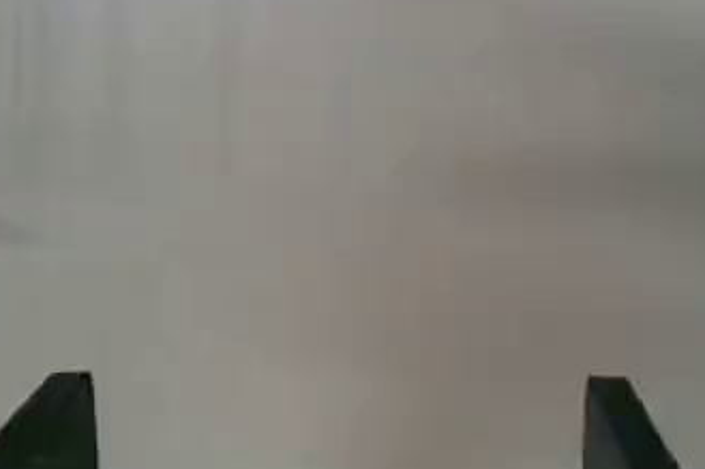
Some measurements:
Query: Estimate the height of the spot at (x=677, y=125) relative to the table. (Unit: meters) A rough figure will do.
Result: 0.00 metres
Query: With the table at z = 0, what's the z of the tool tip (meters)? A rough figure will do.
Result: 0.46 metres
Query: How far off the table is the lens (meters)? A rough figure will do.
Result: 0.61 metres
